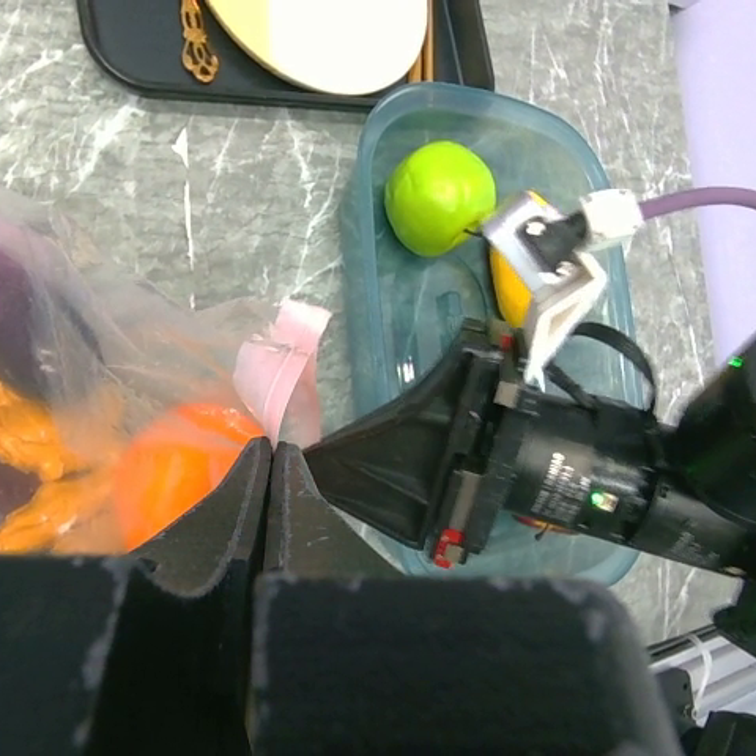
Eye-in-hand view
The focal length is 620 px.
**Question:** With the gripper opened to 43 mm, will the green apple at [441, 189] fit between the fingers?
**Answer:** no

